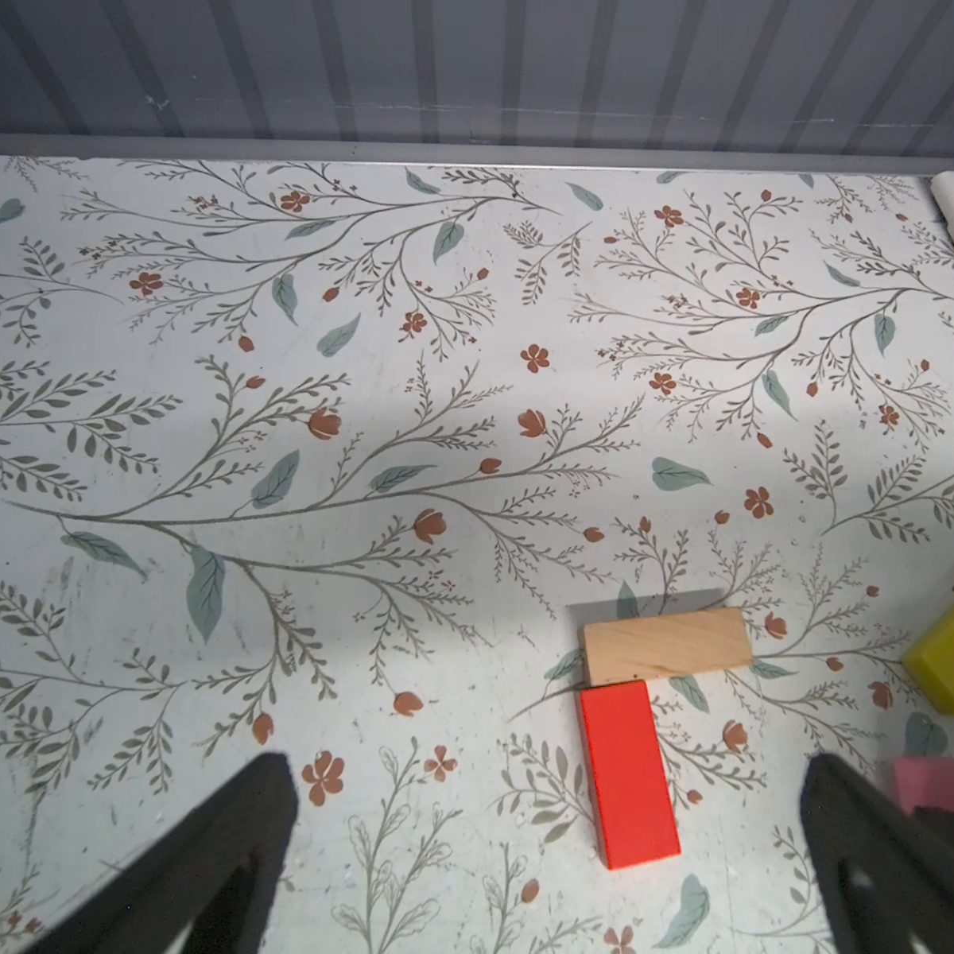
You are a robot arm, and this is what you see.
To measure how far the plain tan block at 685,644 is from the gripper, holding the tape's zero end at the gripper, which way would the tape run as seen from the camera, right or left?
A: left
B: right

B

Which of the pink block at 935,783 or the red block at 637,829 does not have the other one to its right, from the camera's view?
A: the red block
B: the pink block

B

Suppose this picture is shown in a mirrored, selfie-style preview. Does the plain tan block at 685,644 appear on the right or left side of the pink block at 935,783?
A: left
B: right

B

